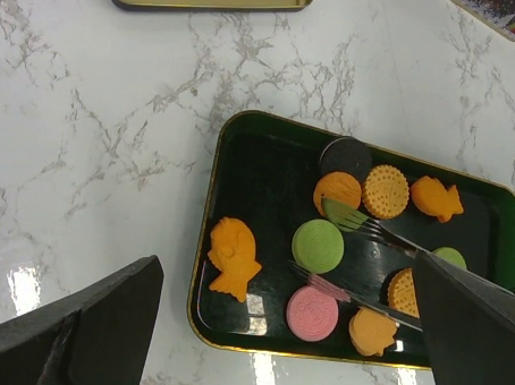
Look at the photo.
In standard image coordinates, is the x value of the orange fish-shaped cookie at column 438, row 203 greater than half the image width?
yes
To grab the round pink cookie at column 312, row 311 from the side while staying clear of the orange fish-shaped cookie at column 438, row 203, approach from its left or right side, camera's view?
left
Taking the top-left corner as the origin, which would have the maximum y pixel coordinate, the orange fish-shaped cookie at column 438, row 203 or the round pink cookie at column 312, row 311?
the round pink cookie
In a y-up frame laid over the photo, is the y component of the offset vector from the round pink cookie at column 312, row 311 toward the orange fish-shaped cookie at column 438, row 203 negative or positive?
positive
